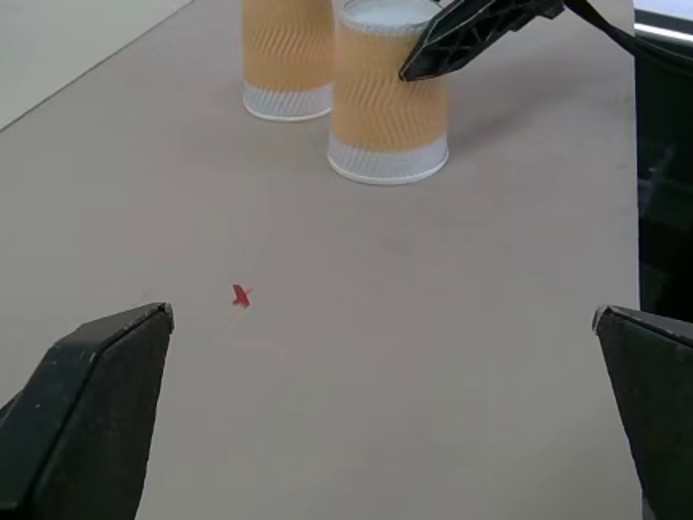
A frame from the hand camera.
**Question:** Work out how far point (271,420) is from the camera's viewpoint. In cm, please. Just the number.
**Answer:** 22.4

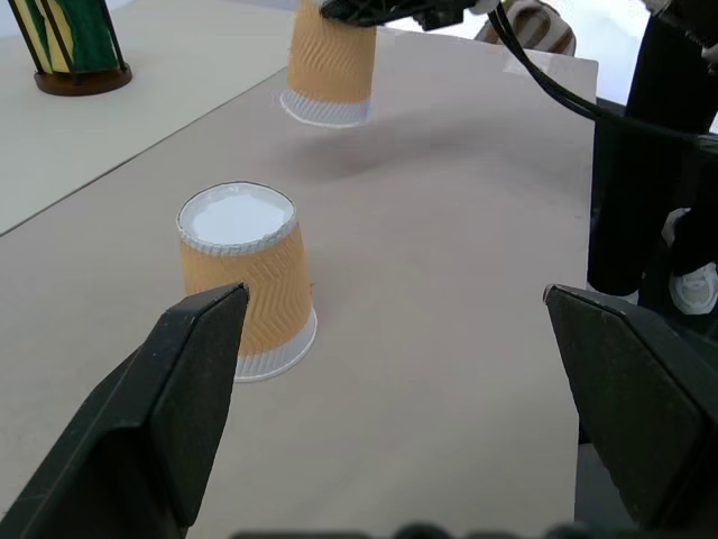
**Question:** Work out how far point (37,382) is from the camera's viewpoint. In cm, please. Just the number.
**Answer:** 21.8

